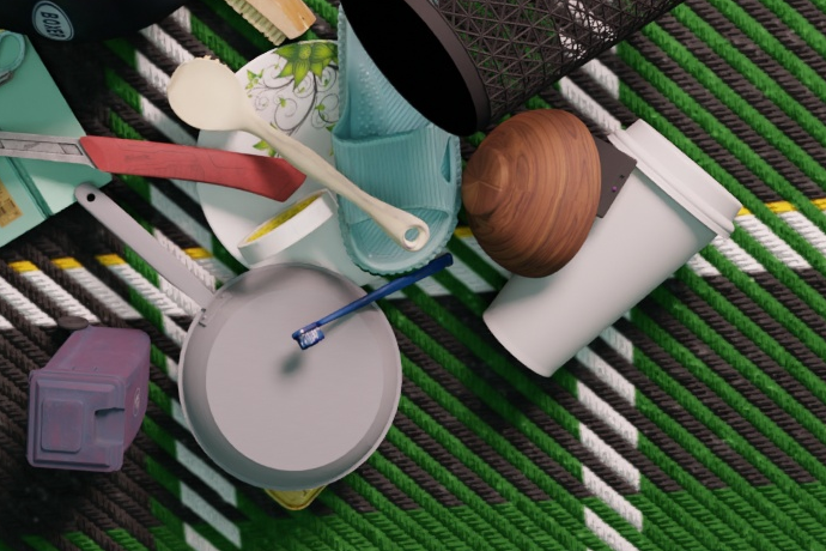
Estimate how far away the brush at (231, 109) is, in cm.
92.2
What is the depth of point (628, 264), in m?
0.901
